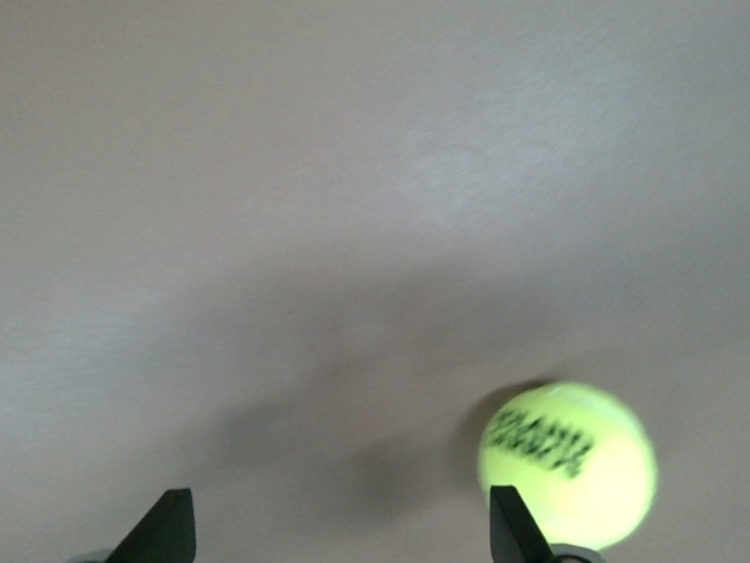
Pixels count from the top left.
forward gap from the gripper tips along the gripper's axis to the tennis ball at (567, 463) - 2 cm
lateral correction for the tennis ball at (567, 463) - right: 8 cm
